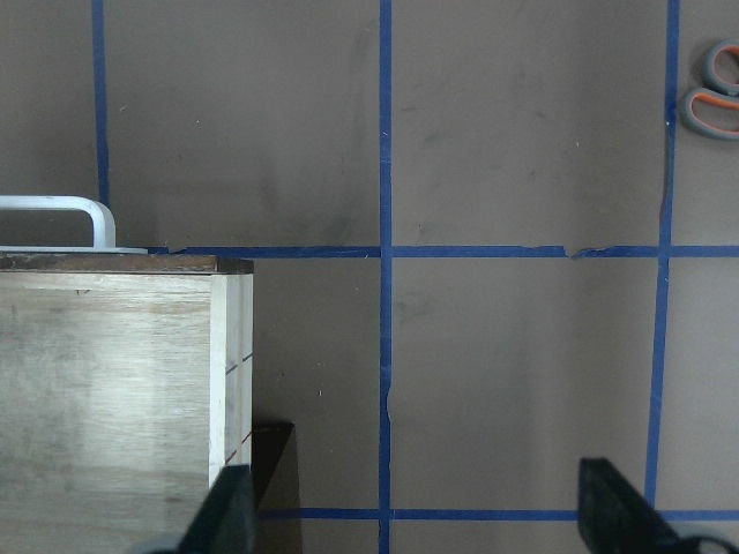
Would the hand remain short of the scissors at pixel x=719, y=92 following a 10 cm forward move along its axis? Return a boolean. True
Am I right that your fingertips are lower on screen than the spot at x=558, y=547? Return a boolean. False
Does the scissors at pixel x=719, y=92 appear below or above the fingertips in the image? Above
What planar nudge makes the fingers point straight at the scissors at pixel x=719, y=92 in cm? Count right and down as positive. (27, -18)
